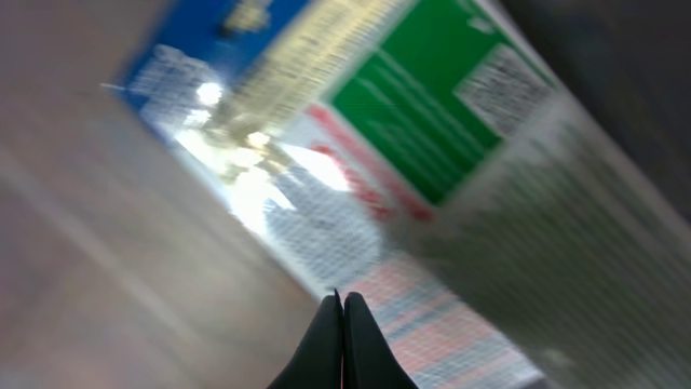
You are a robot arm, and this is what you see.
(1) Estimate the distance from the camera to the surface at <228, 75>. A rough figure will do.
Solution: 4 inches
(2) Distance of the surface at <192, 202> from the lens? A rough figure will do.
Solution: 6 inches
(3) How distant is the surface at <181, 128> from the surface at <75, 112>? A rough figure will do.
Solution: 3 inches
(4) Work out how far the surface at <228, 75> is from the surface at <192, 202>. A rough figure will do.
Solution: 3 inches
